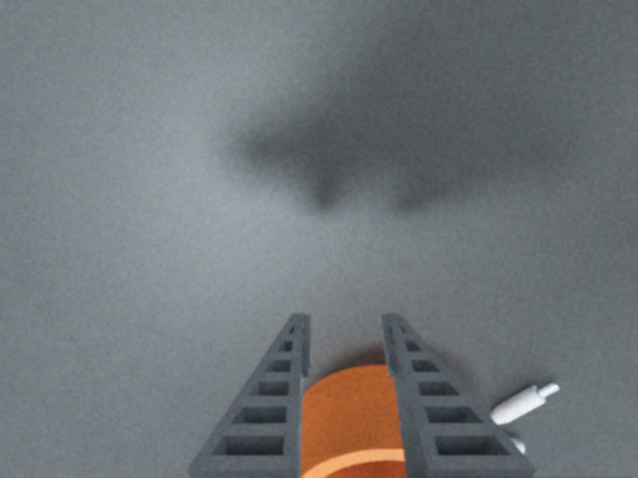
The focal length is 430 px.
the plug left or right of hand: right
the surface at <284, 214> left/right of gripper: left
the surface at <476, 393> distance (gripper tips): 14 centimeters
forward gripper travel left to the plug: 3 centimeters
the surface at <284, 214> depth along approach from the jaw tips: 5 centimeters
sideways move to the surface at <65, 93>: left 10 centimeters
